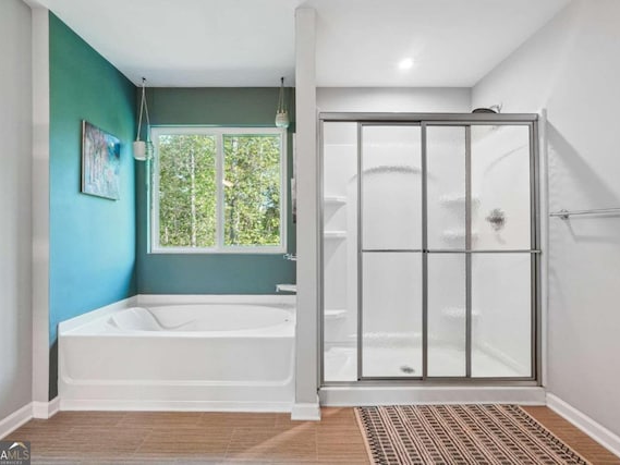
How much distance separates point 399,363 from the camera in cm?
273

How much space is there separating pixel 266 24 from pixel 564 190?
214 cm

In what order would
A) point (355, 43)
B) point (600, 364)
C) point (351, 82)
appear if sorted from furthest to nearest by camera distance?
point (351, 82) → point (355, 43) → point (600, 364)

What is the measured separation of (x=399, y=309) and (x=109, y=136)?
259cm

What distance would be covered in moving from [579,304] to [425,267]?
88cm

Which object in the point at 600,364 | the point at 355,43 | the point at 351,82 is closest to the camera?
the point at 600,364

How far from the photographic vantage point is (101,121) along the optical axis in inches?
125

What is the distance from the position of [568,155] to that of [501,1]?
0.99 meters

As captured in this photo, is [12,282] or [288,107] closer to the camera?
[12,282]

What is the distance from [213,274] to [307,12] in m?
2.37

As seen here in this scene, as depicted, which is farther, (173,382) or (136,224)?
(136,224)

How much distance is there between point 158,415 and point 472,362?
2.02 m

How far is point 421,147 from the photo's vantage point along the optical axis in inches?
106

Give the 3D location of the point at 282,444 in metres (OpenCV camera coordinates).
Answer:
(-0.14, 1.10, 2.12)

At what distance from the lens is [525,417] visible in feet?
7.98

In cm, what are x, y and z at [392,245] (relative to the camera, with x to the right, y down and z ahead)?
(55, 9, 271)

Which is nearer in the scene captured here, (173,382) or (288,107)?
(173,382)

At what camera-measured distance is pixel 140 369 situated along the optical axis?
2.55m

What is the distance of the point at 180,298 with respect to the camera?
3795 millimetres

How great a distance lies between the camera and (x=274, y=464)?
1929 millimetres

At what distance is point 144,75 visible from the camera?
3547 millimetres

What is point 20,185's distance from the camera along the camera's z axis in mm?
2361

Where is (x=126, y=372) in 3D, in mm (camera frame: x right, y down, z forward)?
(-1146, 879, 2553)
